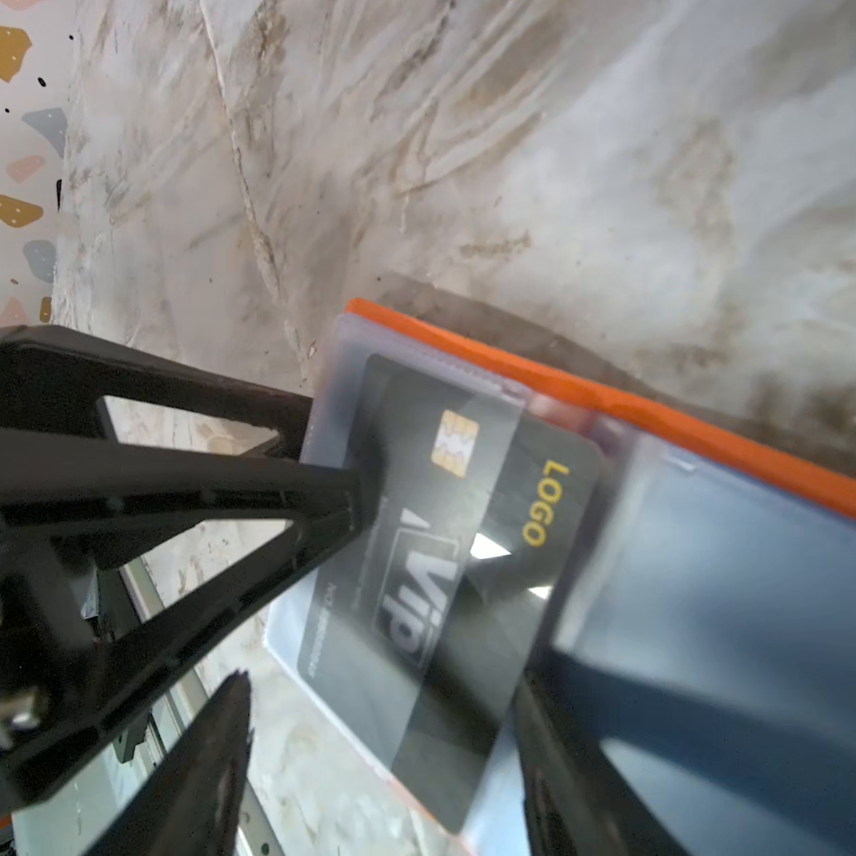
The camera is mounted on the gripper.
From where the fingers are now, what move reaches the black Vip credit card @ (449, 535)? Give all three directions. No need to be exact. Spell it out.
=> Right by one centimetre, up by two centimetres, forward by two centimetres
